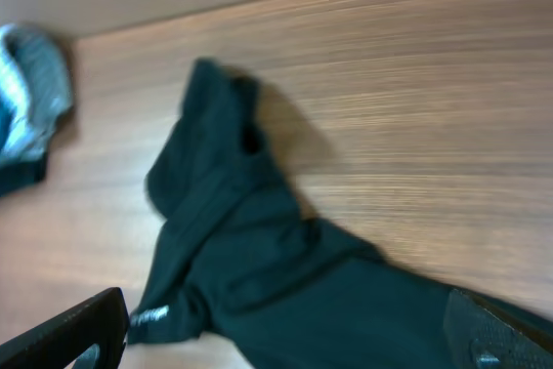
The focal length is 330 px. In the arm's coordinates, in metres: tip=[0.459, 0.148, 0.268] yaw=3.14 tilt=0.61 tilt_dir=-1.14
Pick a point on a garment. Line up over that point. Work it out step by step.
Garment: pixel (265, 278)
Going straight down, the gripper lands at: (367, 246)
Error right in the image: about -0.106 m
Error up in the image: about -0.035 m
Image right, in the arm's axes = (cos(yaw), sin(yaw)) = (cos(3.14), sin(3.14)) = (-1.000, 0.002)
Image up, in the arm's axes = (-sin(yaw), cos(yaw)) = (-0.002, -1.000)
Move = error right * image right + error up * image up = -0.106 * (-1.000, 0.002) + (-0.035) * (-0.002, -1.000) = (0.106, 0.035) m
Target = tip + move = (0.459, 0.148) + (0.106, 0.035) = (0.565, 0.183) m
Length of the move = sqrt(0.106^2 + 0.035^2) = 0.112 m
Already lined up (within 0.02 m)? 0.112 >= 0.02, so no
